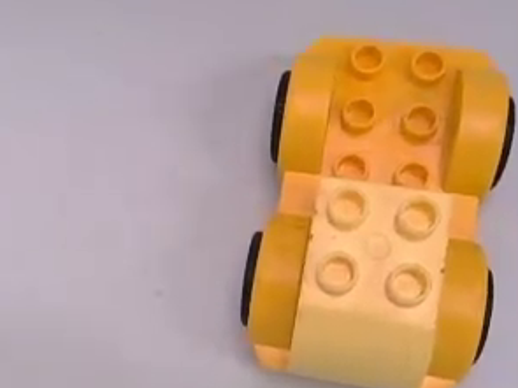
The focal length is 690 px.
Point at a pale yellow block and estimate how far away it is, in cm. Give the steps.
Position in the image: (380, 236)
Opposite edges: (356, 383), (389, 186)
Apparent size = sqrt((389 - 356)**2 + (383 - 186)**2) = 200 px
True size ~ 4.8 cm
Depth = focal length * true size / apparent size = 690 * 4.8 / 200 = 16.6 cm
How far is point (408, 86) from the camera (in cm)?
18.5
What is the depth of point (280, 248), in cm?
17.1
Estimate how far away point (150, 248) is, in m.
0.210
